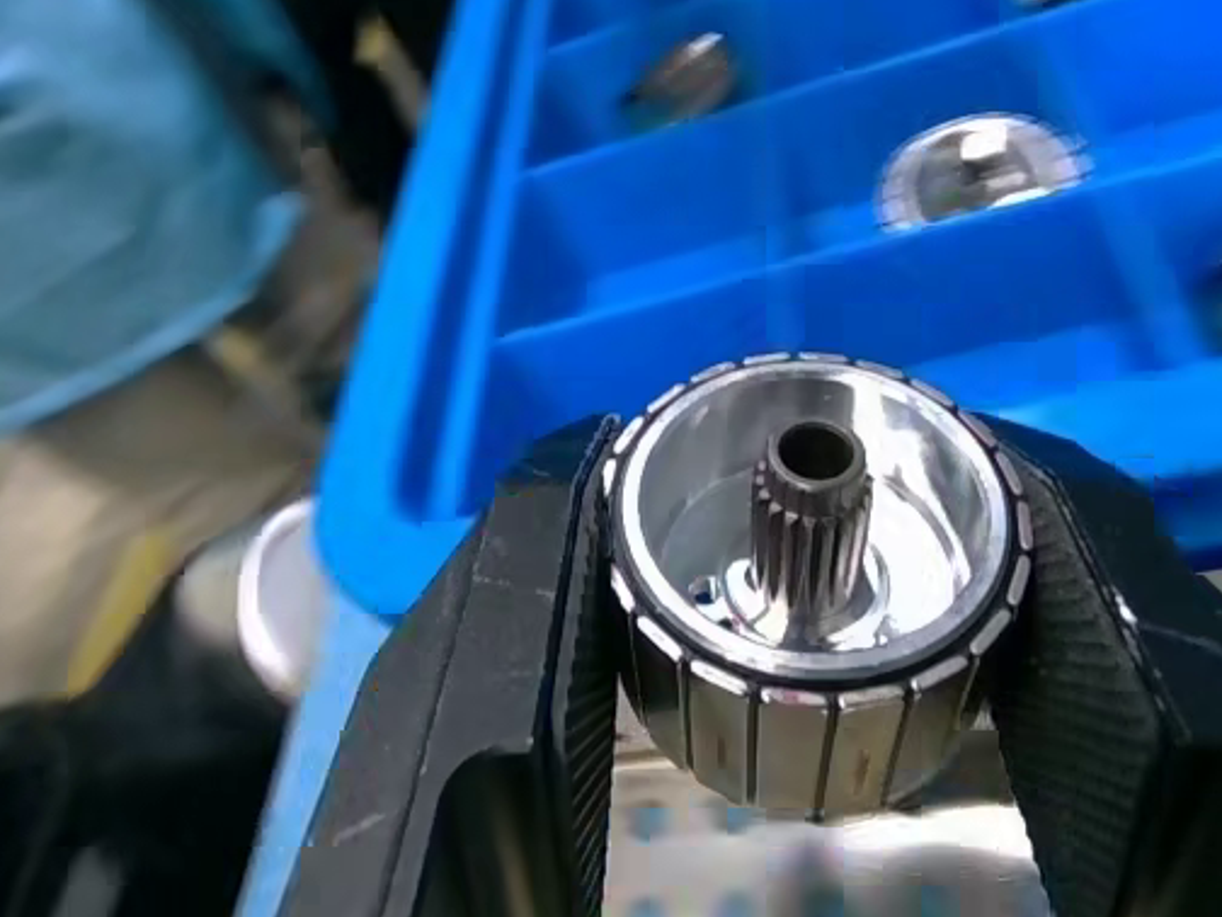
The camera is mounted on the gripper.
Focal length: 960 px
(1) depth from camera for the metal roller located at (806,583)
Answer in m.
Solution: about 0.078 metres
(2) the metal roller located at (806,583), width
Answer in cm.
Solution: about 3.3 centimetres
